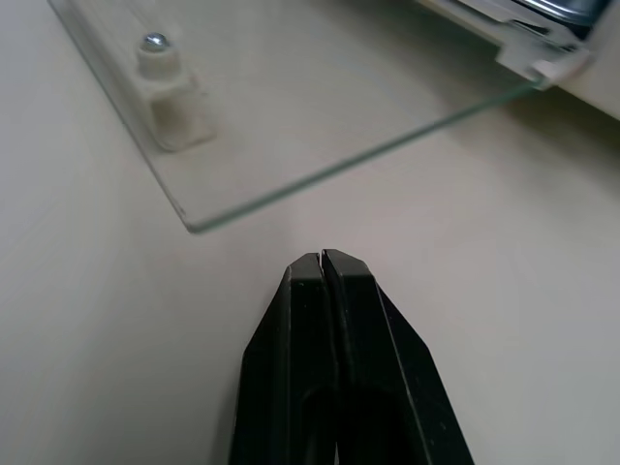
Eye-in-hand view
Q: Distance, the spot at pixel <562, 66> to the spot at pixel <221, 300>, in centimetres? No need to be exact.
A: 13 centimetres.
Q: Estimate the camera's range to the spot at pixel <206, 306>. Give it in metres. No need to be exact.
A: 0.10 metres.
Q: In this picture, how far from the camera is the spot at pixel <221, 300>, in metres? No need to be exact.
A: 0.10 metres.
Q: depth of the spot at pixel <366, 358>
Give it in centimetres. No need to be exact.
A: 6 centimetres.
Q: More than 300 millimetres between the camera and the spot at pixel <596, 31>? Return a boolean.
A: False
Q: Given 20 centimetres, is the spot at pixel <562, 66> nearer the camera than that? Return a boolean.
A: True
